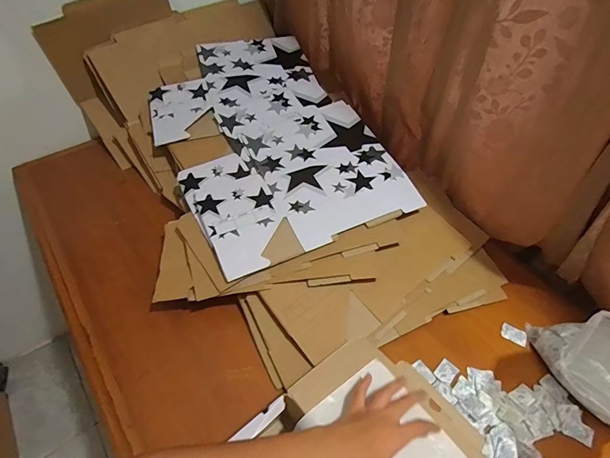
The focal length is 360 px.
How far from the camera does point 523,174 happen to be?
2.098 ft

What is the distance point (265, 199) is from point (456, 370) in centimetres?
45.4

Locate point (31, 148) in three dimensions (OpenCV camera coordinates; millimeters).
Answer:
(-792, -232, 1031)

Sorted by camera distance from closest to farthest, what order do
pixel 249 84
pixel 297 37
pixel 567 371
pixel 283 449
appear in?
pixel 283 449 < pixel 567 371 < pixel 249 84 < pixel 297 37

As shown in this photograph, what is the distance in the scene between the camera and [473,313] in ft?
2.148

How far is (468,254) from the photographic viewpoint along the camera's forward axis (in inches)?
28.06

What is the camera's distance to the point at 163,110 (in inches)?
33.70

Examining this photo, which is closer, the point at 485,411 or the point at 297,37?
the point at 485,411

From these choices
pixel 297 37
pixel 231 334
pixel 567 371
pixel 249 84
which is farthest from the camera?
pixel 297 37

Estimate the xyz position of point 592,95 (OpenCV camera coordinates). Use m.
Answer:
(0.394, -0.183, 0.488)

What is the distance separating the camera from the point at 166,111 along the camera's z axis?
33.73 inches

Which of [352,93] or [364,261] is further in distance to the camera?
[352,93]

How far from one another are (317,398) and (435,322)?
0.277 m

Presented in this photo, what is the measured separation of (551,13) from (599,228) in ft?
1.029

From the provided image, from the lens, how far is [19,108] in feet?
2.829

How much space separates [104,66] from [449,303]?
102.7 cm

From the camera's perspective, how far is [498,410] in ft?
1.800

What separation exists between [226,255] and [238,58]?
0.613 m

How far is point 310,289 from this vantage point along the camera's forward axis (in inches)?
24.83

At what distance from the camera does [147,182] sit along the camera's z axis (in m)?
0.859

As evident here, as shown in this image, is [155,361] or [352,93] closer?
[155,361]

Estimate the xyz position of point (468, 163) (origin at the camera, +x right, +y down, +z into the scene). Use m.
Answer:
(0.329, -0.131, 0.716)

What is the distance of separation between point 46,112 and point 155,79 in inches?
12.51
